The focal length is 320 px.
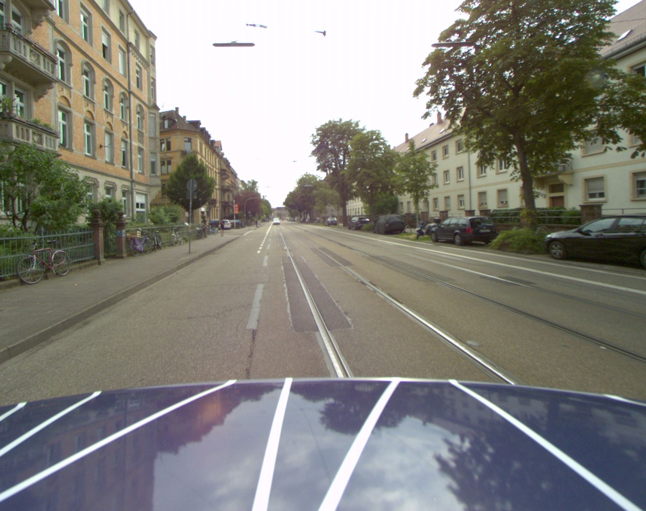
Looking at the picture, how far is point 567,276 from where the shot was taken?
9.59 m

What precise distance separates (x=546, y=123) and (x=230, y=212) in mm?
63809

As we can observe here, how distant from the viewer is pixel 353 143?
3155 cm

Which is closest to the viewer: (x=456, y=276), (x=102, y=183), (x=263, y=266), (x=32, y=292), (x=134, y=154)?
(x=32, y=292)

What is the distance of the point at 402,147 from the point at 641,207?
44.0 meters

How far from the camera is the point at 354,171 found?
32.9 m

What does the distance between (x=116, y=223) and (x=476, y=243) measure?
15.9 meters

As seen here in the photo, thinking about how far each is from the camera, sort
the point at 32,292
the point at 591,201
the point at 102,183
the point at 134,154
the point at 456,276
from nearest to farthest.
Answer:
the point at 32,292 < the point at 456,276 < the point at 102,183 < the point at 591,201 < the point at 134,154

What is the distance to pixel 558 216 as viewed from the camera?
67.1 ft

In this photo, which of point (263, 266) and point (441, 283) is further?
point (263, 266)

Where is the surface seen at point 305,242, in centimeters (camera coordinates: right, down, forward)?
(-137, -97, 2226)

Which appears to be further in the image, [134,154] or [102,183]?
[134,154]

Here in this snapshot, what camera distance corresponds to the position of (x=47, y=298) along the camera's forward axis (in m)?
6.50

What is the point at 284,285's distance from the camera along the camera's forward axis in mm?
8456

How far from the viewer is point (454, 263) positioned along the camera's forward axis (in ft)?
38.5

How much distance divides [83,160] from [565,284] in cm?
2388

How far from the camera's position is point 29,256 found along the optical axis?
720 centimetres

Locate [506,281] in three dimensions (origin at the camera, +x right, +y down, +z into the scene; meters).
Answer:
(4.55, 0.59, 8.74)

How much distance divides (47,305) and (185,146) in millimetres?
46152

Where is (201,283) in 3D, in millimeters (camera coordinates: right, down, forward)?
(-3428, 761, 8684)

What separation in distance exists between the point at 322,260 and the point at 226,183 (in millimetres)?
69880

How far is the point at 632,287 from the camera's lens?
26.8 ft

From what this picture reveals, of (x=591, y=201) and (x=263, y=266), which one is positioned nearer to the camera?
(x=263, y=266)
